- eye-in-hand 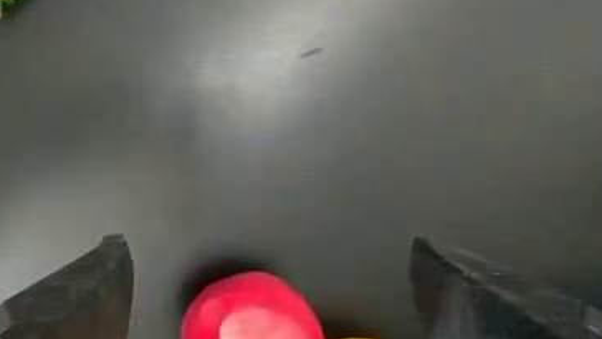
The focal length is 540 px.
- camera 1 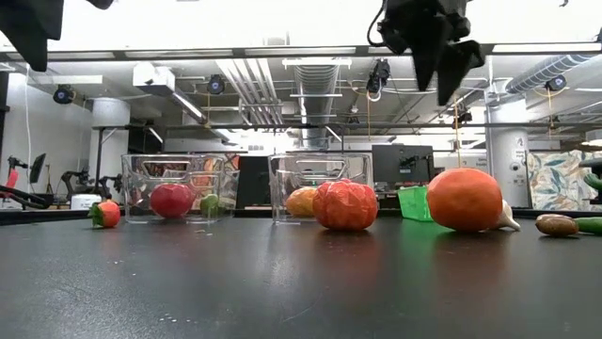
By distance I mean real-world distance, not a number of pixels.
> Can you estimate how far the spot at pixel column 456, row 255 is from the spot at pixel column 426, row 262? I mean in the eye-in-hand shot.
About 0.6 cm.
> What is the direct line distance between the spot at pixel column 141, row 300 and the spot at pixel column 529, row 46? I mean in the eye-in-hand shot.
About 26.3 cm.
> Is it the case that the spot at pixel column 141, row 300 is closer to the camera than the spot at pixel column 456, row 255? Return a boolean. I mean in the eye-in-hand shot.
False
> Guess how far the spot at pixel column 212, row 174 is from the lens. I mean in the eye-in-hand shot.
About 28.3 cm.
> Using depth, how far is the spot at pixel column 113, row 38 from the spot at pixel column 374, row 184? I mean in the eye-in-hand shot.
About 16.3 cm.
